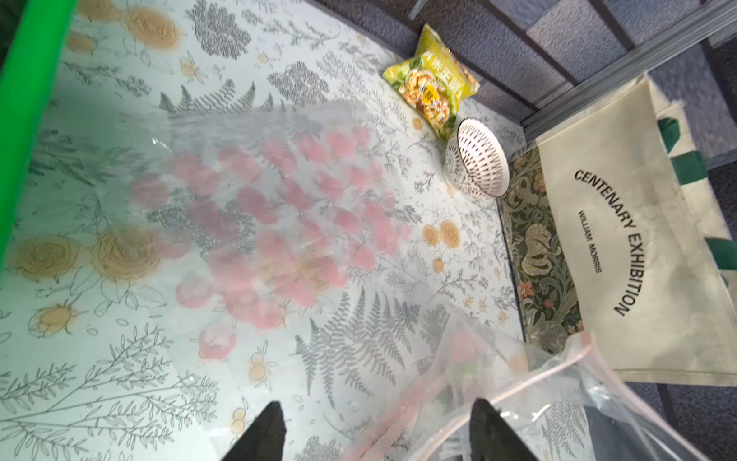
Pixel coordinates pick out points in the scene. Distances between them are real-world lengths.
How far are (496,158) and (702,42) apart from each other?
0.40 meters

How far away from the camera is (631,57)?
55.8 centimetres

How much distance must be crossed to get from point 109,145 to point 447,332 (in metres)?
0.37

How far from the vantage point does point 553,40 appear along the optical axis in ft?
1.74

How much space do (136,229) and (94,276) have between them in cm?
3.9

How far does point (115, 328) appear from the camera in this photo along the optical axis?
207mm

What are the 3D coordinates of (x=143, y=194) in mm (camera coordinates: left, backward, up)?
(174, -239, 25)

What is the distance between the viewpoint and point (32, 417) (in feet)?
0.58

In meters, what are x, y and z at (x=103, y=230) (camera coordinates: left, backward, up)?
(0.188, -0.219, 0.000)

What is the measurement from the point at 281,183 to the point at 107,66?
0.514ft

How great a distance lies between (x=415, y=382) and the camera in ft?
1.08

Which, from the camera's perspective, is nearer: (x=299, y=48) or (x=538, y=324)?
(x=299, y=48)

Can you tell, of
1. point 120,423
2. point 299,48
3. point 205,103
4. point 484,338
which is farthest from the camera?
point 484,338

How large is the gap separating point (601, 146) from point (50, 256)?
56.1 centimetres

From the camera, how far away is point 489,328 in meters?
0.42

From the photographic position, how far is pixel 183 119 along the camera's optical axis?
272mm

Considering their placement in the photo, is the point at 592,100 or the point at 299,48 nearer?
the point at 299,48

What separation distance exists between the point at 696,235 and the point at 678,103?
195 millimetres

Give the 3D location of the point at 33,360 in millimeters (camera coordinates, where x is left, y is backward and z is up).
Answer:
(200, -183, -73)

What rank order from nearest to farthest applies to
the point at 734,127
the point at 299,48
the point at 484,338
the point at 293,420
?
the point at 293,420, the point at 299,48, the point at 484,338, the point at 734,127

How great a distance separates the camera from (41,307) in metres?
0.19

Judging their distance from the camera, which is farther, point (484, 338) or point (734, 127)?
point (734, 127)

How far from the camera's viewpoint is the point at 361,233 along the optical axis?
1.132 feet
